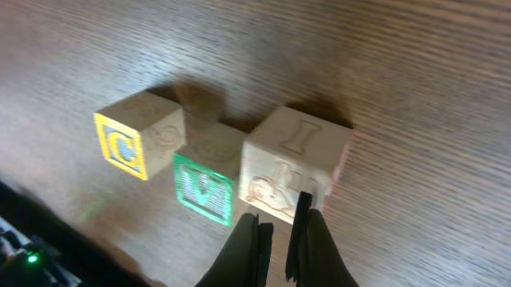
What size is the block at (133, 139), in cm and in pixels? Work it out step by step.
Real size ≈ 4.6 cm
Opposite edges: (102, 154), (183, 117)
Size in the image = sqrt((183 - 102)^2 + (154 - 117)^2) = 89 px
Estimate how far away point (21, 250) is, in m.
0.32
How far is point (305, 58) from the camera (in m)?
0.11
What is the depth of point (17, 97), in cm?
24.9
